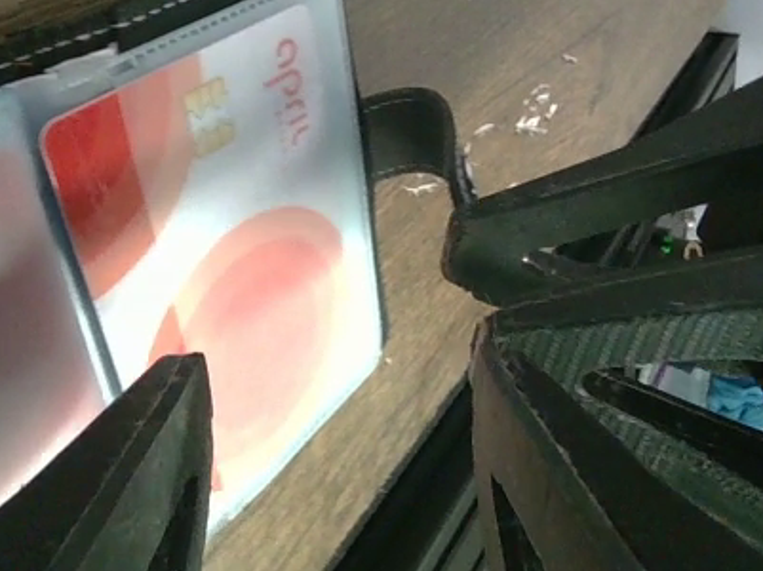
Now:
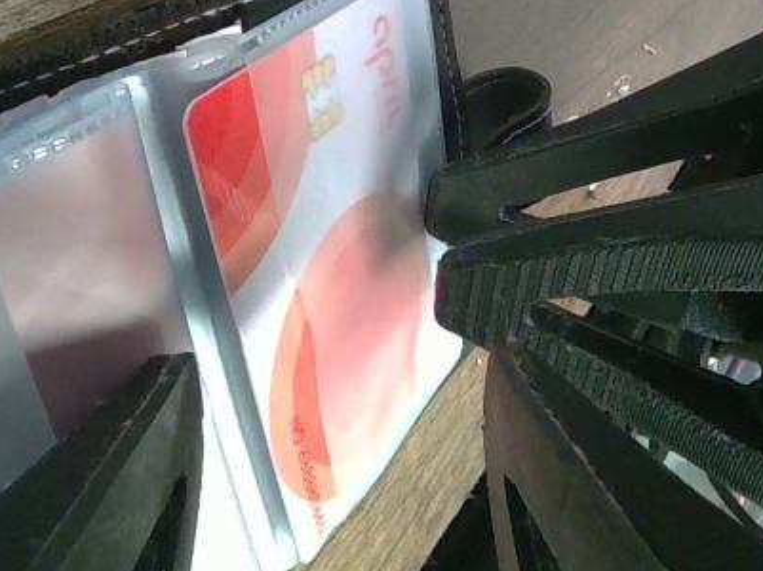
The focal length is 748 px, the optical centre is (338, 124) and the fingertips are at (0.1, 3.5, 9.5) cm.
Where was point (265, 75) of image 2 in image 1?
[138, 96]
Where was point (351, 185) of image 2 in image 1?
[245, 200]
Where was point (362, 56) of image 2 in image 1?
[261, 77]
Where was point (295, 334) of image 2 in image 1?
[179, 337]
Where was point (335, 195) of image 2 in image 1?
[225, 209]
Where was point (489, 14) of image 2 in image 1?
[392, 29]
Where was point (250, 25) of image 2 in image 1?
[125, 49]
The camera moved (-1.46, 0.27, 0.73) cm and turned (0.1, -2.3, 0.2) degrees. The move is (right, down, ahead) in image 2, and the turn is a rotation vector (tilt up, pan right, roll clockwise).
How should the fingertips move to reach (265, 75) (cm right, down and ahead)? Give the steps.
Match in image 1: (138, 96)
Lens distortion: small
With the camera's turn undone = (138, 96) rotated by (-0.1, 2.3, -0.2) degrees = (170, 98)
Shift in x = 170 - 265 = -95 px
Pixels from centre = 170 - 338 = -168 px
Depth = (focal length · move right - pixels from centre · move ahead) / shift = (748 · (-1.46) - (-168) · 0.73) / (-95) = (-1092.08 - (-122.64)) / (-95) = -969.44 / (-95) = 10.2 cm
Right of the camera = (x - centre x) · depth / focal length = (265 - 338) · 10.2 / 748 = -1.0 cm
Down from the camera = (y - centre y) · depth / focal length = (75 - 124) · 10.2 / 748 = -0.7 cm
Offset = (right, down, depth) - fingertips = (-1.0, -0.7, 10.2) - (0.1, 3.5, 9.5) = (-1.1, -4.2, 0.7) cm
Is that point where the fingertips would close? no
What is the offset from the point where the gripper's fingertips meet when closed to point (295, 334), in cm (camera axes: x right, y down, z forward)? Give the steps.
Match in image 1: (179, 337)
Lens distortion: small
With the camera's turn undone = (179, 337) rotated by (-0.1, 2.3, -0.2) degrees = (211, 337)
Shift in x = 211 - 295 = -84 px
Pixels from centre = 211 - 338 = -127 px
Depth = (focal length · move right - pixels from centre · move ahead) / shift = (748 · (-1.46) - (-127) · 0.73) / (-84) = (-1092.08 - (-92.71)) / (-84) = -999.37 / (-84) = 11.9 cm
Right of the camera = (x - centre x) · depth / focal length = (295 - 338) · 11.9 / 748 = -0.7 cm
Down from the camera = (y - centre y) · depth / focal length = (334 - 124) · 11.9 / 748 = 3.3 cm
Offset = (right, down, depth) - fingertips = (-0.7, 3.3, 11.9) - (0.1, 3.5, 9.5) = (-0.8, -0.2, 2.4) cm
Is that point where the fingertips would close? no
